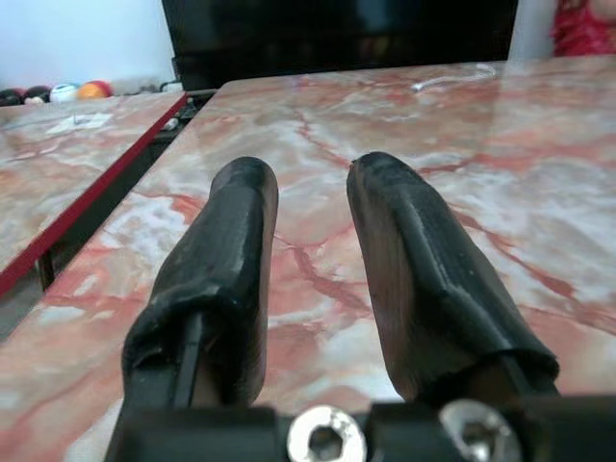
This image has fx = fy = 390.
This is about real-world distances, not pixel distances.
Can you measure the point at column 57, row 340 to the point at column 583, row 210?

Around 408 millimeters.

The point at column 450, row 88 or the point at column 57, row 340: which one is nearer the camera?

The point at column 57, row 340.

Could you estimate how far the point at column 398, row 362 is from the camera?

Around 81 millimeters.

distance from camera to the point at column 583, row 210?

Around 323 millimeters.

